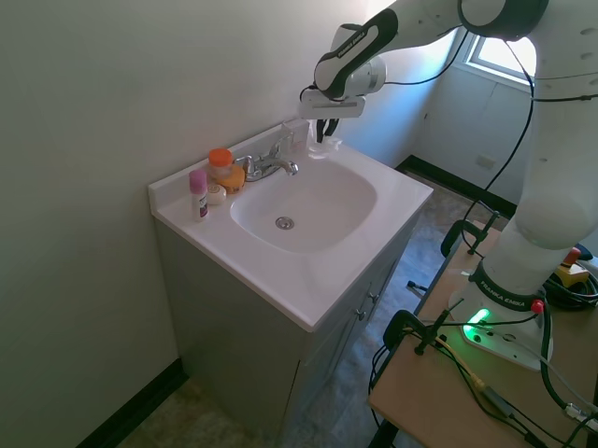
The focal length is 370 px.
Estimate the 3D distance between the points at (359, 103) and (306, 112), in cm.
16.2
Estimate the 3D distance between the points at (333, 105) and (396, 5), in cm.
36.8
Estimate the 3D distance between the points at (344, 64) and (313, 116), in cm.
25.6
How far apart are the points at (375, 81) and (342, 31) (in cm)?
14.5
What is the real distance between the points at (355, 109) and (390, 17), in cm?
38.9
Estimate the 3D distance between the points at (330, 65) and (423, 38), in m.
0.207
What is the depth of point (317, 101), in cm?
100.7
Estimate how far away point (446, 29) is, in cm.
67.6
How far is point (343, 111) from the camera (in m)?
1.064
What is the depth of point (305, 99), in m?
0.994
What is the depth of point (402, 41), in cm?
70.8
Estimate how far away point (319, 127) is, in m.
1.088
